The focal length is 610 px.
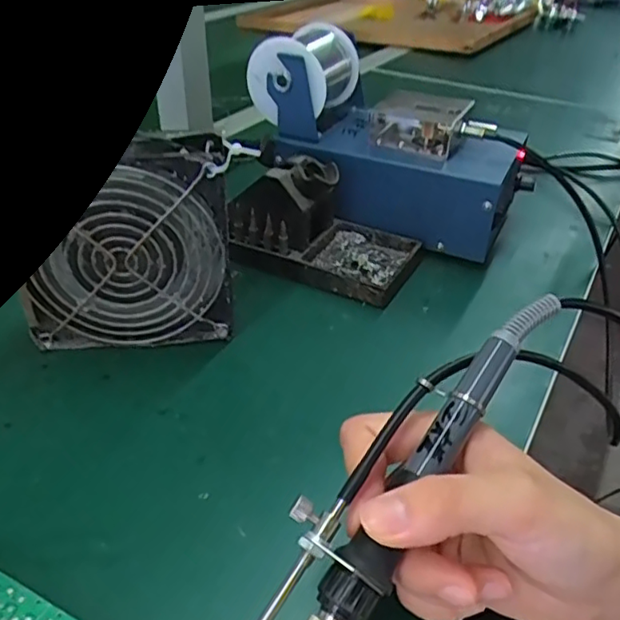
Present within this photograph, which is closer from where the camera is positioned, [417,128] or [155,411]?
[155,411]

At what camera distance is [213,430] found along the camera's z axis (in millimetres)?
326

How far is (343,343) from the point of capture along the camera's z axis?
38.9 cm

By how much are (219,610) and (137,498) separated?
0.068 metres

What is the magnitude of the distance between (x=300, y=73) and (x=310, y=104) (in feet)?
0.075

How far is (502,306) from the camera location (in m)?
0.423

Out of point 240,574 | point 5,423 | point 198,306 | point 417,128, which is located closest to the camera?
point 240,574

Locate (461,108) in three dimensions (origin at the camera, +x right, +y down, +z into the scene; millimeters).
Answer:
(115, -153, 463)

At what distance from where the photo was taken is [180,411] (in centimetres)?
33.4

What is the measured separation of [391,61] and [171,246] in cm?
84.4

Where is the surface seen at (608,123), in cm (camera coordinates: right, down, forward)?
(36.8, -23.0, 75.4)

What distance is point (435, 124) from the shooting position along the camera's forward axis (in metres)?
0.462

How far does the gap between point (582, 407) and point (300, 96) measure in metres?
1.189

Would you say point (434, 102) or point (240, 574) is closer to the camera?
point (240, 574)

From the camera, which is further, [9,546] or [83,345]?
[83,345]

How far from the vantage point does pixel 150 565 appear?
0.263 metres

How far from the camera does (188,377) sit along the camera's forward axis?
0.356 m

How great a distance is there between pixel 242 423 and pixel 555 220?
34.9 centimetres

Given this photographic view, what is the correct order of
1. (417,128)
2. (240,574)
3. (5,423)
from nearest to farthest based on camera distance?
1. (240,574)
2. (5,423)
3. (417,128)

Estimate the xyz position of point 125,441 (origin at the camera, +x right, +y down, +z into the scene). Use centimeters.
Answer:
(-9.5, 6.8, 31.6)

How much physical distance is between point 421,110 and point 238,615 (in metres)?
0.374

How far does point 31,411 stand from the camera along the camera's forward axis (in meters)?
0.331

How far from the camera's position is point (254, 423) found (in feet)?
1.095
